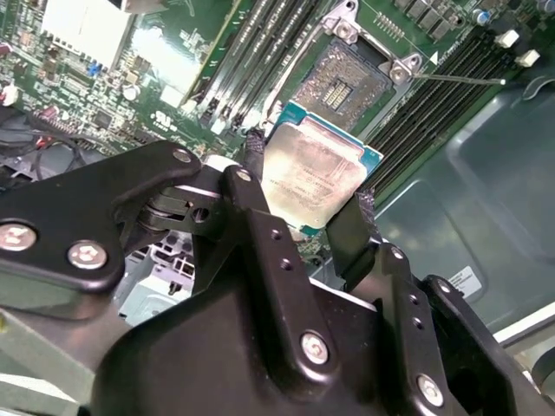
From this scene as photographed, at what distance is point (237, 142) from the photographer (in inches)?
10.40

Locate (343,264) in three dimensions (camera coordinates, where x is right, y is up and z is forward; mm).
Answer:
(26, -23, 134)

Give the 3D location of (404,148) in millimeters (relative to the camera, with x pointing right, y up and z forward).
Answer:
(97, 44, 259)

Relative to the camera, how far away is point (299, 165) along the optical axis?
0.14m

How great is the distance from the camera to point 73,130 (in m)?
0.26

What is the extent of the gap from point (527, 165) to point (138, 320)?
0.28m

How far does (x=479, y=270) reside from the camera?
0.606 ft

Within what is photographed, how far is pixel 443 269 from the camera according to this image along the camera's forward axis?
205 mm

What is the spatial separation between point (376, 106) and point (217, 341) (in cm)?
22.0

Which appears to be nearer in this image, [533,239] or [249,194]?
[249,194]

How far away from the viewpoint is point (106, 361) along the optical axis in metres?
0.06

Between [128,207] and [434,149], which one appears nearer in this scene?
[128,207]

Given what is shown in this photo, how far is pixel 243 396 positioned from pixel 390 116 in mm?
231

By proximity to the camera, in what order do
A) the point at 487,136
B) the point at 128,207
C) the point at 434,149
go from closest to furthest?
the point at 128,207
the point at 487,136
the point at 434,149

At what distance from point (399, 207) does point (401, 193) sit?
0.01 metres

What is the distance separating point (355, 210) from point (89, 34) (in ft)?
0.66

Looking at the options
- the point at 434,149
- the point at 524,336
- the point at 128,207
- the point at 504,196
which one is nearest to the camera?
the point at 128,207

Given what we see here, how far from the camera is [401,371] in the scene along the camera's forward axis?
0.226ft

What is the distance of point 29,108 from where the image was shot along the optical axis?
253 mm

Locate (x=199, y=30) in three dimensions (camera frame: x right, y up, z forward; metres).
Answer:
(-0.049, 0.113, 0.219)

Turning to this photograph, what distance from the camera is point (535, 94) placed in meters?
0.21

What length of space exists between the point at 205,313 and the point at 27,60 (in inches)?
10.20

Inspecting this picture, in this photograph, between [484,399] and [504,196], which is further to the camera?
[504,196]
